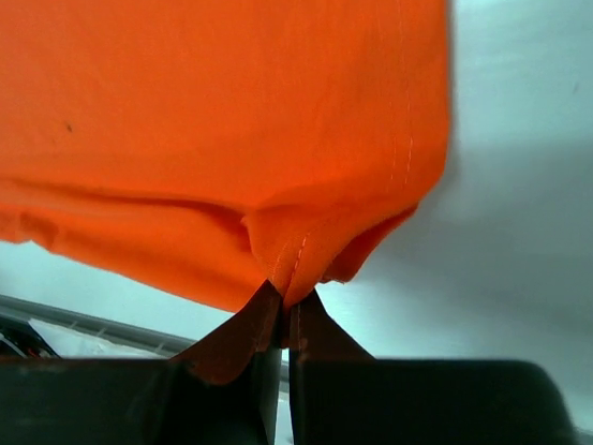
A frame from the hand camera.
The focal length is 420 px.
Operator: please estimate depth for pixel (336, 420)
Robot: 1.2 inches
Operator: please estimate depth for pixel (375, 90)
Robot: 5.1 inches
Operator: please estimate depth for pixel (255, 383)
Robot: 2.9 inches
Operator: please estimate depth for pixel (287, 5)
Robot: 5.0 inches
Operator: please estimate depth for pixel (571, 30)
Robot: 3.9 inches
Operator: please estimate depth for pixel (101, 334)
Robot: 16.2 inches
